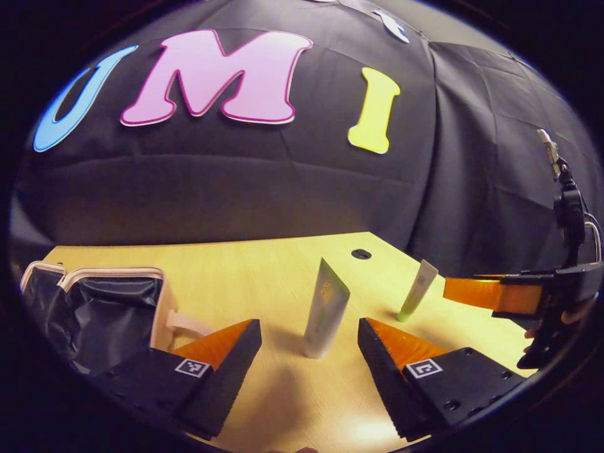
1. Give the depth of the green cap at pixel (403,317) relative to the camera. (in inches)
It's about 10.9 inches away.
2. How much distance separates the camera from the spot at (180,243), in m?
Maybe 0.444 meters.
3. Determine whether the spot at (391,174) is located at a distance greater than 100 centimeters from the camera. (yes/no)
No.
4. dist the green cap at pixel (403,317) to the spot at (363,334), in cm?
They're about 22.0 centimeters apart.
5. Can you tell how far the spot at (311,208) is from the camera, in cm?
I'd estimate 51.6 centimeters.
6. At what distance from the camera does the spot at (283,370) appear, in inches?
Estimated at 7.6 inches.
